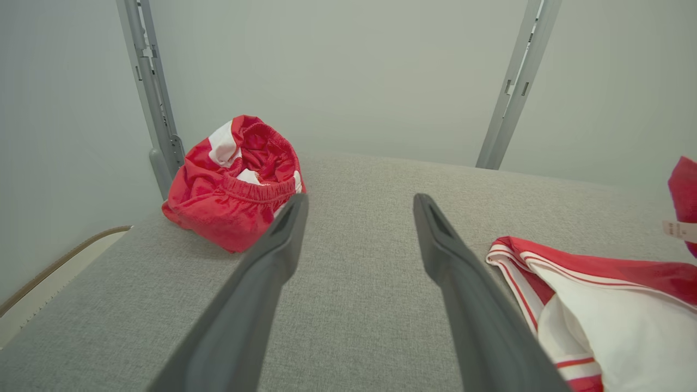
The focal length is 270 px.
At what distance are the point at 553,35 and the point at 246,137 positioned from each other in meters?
0.76

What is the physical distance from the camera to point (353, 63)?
70.6 cm

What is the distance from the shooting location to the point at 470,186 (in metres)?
0.42

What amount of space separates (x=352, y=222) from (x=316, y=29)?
0.58m

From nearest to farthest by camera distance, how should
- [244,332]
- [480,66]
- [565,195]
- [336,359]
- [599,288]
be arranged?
[244,332], [336,359], [599,288], [565,195], [480,66]

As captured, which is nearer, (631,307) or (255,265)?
(255,265)

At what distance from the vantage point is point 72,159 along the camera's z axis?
0.51 metres

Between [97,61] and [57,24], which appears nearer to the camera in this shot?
[57,24]

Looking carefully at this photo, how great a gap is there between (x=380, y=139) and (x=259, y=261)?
751mm

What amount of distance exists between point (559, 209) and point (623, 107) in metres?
0.59

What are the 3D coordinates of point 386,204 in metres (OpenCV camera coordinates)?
(0.052, 0.023, 0.355)

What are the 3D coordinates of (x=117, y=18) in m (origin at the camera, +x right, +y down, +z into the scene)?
(-0.514, -0.378, 0.564)

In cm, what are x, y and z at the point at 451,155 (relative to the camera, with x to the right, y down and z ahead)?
(31.3, -9.6, 79.9)

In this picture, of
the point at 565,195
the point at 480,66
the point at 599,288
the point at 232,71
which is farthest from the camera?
the point at 232,71

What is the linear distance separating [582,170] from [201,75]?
45.87 inches

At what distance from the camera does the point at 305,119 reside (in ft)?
2.60

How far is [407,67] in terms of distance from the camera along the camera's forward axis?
0.70m

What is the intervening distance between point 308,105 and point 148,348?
681 millimetres

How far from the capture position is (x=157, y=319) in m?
0.21

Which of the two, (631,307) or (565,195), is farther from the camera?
(565,195)

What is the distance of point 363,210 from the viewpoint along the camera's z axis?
341mm

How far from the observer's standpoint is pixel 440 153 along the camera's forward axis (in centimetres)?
80.1

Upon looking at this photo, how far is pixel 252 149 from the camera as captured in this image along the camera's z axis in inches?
15.30
